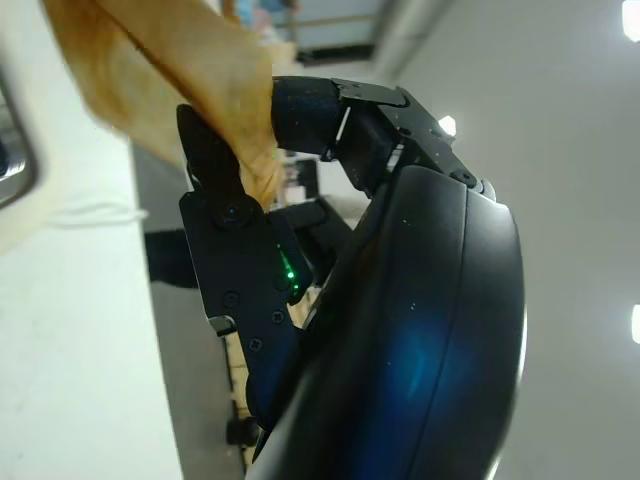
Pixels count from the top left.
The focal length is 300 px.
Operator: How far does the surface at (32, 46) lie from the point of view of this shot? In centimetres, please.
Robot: The depth is 31.0 cm.
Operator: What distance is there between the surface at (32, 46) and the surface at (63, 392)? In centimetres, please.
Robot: I'd say 37.7 cm.
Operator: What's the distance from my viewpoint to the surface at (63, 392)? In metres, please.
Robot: Its depth is about 0.325 m.
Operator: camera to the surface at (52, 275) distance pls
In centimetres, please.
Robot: Roughly 32.4 cm.
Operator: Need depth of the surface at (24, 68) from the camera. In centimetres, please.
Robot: That's 30.3 cm.
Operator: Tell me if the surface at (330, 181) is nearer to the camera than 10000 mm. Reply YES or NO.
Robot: YES.
